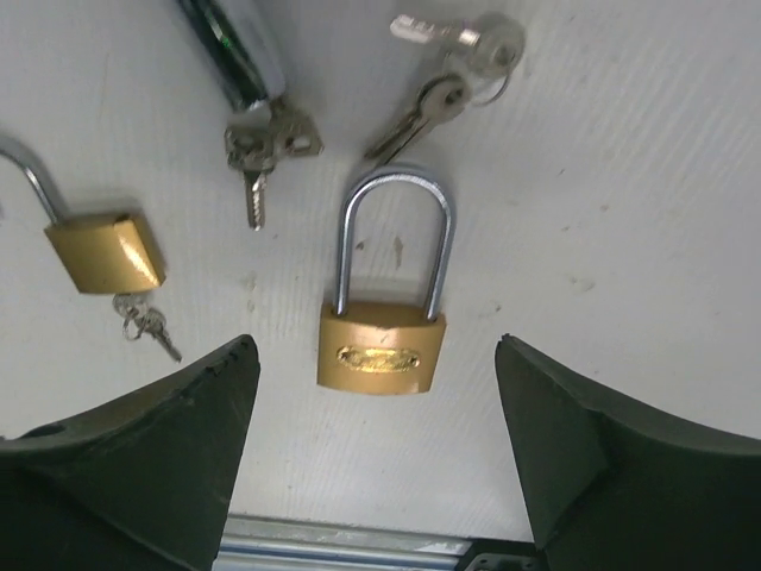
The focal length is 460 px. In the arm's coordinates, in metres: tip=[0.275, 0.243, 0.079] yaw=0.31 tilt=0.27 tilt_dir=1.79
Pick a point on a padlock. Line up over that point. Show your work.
Padlock: pixel (378, 347)
Where the gripper would land: (375, 249)
Offset right in the image ≈ 0.001 m
Offset up in the image ≈ -0.042 m
Image right, in the arm's axes = (cos(yaw), sin(yaw)) = (cos(0.31), sin(0.31)) = (0.952, 0.305)
Image up, in the arm's axes = (-sin(yaw), cos(yaw)) = (-0.305, 0.952)
Move = offset right × image right + offset up × image up = 0.001 × (0.952, 0.305) + (-0.042) × (-0.305, 0.952) = (0.014, -0.040) m
Target = tip + move = (0.275, 0.243) + (0.014, -0.040) = (0.289, 0.203) m
Length of the move = √(0.014² + (-0.040)²) = 0.042 m
Lined up before the move (within 0.02 m)? 0.042 ≥ 0.02, so no
